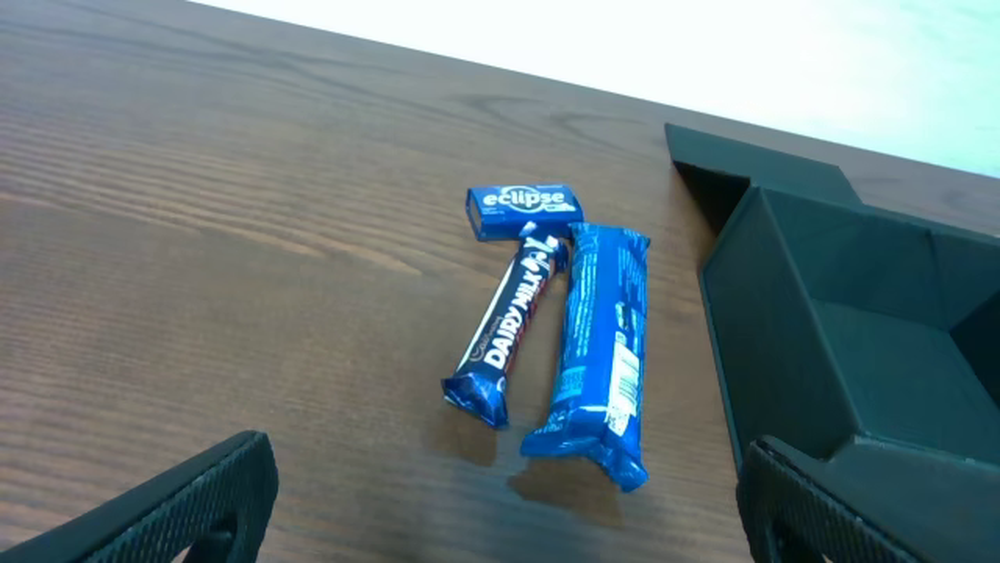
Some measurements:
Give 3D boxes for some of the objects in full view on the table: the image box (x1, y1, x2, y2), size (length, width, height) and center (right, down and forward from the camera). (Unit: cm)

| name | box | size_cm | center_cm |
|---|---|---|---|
| blue snack package | [520, 224, 650, 493] | [15.6, 5.3, 4.4] | [5.4, 3.1, 28.0] |

